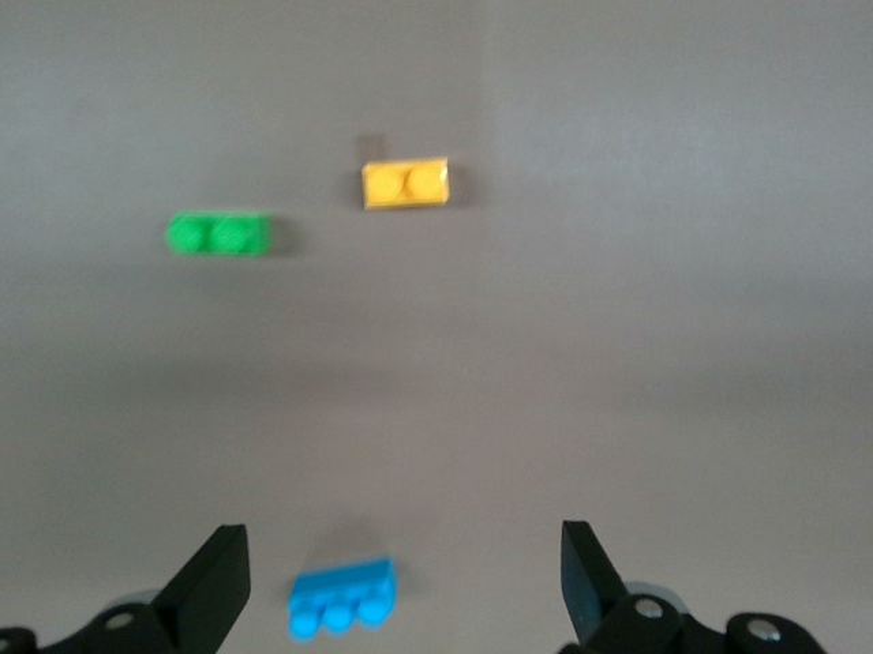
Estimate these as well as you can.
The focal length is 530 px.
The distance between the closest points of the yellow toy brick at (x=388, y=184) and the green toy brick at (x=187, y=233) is 8.2 cm.
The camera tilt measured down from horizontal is 78 deg.
